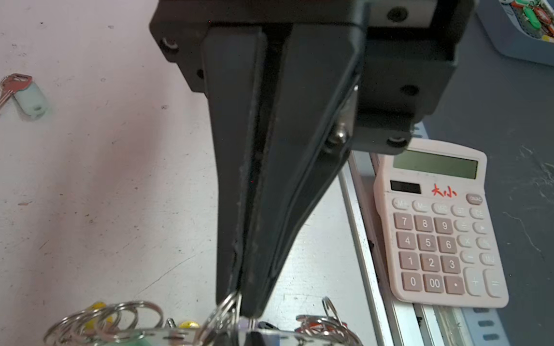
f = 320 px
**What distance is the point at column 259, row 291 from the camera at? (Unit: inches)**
3.7 inches

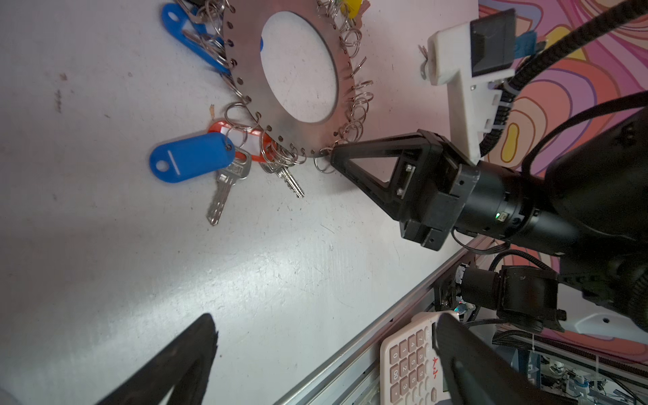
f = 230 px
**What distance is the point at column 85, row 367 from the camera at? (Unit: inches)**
4.5 inches

